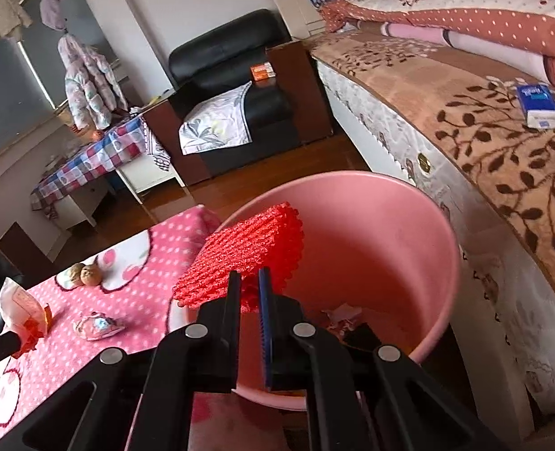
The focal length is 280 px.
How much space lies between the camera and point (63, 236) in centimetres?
180.1

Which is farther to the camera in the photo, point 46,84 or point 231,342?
point 46,84

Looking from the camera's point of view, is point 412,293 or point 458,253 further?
point 412,293

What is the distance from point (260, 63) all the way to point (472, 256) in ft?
5.119

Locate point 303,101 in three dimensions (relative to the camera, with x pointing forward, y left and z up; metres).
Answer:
(1.264, -0.138, 0.606)

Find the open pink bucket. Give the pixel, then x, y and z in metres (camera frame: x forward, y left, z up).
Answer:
(403, 234), at (0.260, -0.128, -0.010)

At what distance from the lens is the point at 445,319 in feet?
0.435

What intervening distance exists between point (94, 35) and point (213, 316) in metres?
2.371

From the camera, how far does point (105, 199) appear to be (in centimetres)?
207.2

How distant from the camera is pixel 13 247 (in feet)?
2.724

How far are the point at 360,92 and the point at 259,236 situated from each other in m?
0.695

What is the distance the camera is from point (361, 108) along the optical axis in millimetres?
728

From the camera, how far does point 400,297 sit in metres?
0.310

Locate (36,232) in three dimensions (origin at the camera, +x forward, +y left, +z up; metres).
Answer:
(1.522, 1.832, -0.094)

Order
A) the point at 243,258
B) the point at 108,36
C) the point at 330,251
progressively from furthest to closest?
the point at 108,36 → the point at 330,251 → the point at 243,258

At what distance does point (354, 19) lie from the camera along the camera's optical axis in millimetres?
1069

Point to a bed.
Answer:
[492, 144]

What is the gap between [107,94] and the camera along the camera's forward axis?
1.455 m

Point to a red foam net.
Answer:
(246,256)

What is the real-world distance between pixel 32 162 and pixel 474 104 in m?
2.606
